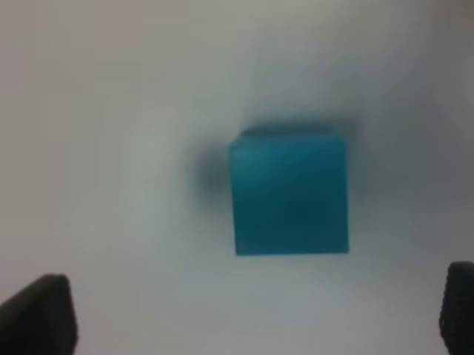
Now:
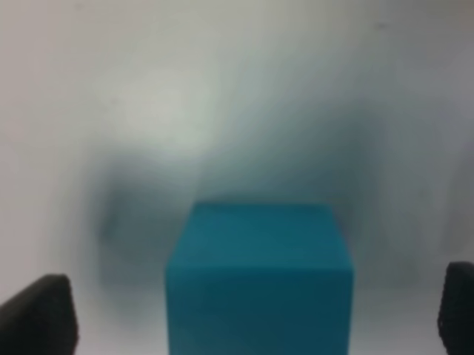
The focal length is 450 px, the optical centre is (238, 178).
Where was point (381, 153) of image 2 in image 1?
[358, 88]
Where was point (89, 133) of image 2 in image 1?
[171, 90]
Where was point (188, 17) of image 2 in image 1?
[230, 11]
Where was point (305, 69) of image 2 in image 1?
[305, 37]
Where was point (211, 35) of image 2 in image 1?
[245, 21]
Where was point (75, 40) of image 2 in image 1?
[162, 31]
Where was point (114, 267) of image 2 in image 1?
[188, 179]
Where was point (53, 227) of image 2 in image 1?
[149, 154]
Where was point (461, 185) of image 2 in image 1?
[413, 105]
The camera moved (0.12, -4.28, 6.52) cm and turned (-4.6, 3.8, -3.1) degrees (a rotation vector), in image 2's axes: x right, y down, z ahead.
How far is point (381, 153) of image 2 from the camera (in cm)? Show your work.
In image 1: (358, 88)
Lens distortion: small
Without the rotation = (358, 88) rotated by (4.6, -3.8, 3.1) degrees = (334, 57)
Parallax in y = 57 - 153 = -96 px
Pixels from centre = 57 - 178 = -121 px
Depth = (focal length * move down - pixels from centre * move ahead) / parallax = (450 * (-4.28) - (-121) * 6.52) / (-96) = (-1926 - (-788.92)) / (-96) = -1137.08 / (-96) = 11.8 cm
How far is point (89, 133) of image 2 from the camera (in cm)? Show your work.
In image 1: (171, 90)
Lens distortion: small
Without the rotation = (171, 90) rotated by (4.6, -3.8, 3.1) degrees = (145, 46)
Parallax in y = 46 - 133 = -87 px
Pixels from centre = 46 - 178 = -132 px
Depth = (focal length * move down - pixels from centre * move ahead) / parallax = (450 * (-4.28) - (-132) * 6.52) / (-87) = (-1926 - (-860.64)) / (-87) = -1065.36 / (-87) = 12.2 cm
